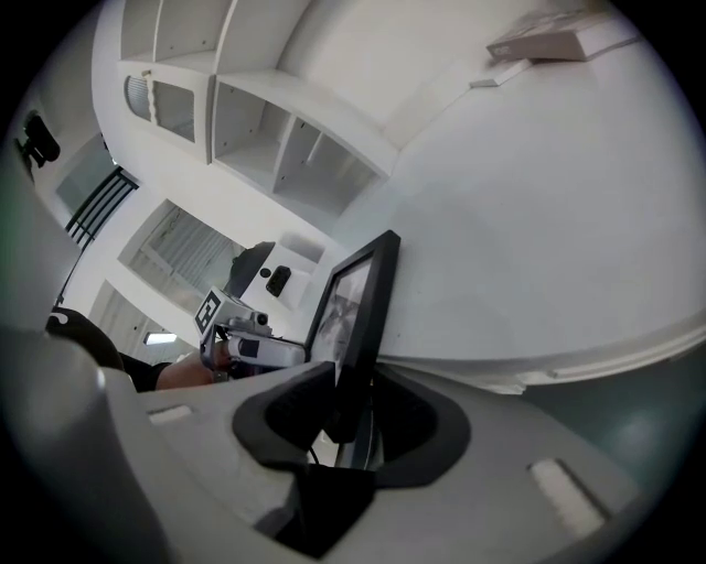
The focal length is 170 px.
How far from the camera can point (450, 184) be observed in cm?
14.6

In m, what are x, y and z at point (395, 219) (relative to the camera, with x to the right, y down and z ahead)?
(0.056, -0.082, 0.213)

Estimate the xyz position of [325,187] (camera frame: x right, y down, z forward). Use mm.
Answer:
(-108, -359, 587)

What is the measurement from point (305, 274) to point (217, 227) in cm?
115.0

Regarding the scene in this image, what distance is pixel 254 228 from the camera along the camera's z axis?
3.572ft

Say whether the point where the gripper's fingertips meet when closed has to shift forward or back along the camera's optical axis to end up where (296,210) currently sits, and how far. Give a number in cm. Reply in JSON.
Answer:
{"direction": "forward", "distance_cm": 40.2}

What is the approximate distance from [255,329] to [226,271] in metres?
4.836

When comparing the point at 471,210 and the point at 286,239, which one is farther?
the point at 286,239

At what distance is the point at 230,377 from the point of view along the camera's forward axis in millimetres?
169

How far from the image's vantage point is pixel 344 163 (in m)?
0.546

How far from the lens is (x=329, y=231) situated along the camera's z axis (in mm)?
557

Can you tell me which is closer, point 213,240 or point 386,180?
point 386,180

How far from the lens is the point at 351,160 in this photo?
1.734 feet

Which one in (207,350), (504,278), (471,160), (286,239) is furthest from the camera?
(286,239)

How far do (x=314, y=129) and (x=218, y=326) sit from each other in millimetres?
554

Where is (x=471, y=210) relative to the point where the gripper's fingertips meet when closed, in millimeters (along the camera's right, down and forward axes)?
(101, -109, 5)

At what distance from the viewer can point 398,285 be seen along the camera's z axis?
13.6cm

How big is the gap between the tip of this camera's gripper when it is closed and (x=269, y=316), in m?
0.746

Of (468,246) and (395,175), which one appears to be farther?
(395,175)

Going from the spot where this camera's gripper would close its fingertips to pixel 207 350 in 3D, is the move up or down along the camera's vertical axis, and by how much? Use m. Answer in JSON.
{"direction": "down", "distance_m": 0.035}

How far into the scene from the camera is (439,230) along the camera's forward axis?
0.134 metres

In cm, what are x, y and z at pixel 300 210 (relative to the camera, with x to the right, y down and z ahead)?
(-17.7, -23.2, 51.4)

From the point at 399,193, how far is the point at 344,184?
0.463 m

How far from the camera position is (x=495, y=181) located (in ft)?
0.321

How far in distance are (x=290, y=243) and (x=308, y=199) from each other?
2.158ft

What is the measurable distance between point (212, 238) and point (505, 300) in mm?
4196

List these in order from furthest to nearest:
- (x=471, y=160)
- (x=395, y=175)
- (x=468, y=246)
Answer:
(x=395, y=175), (x=471, y=160), (x=468, y=246)
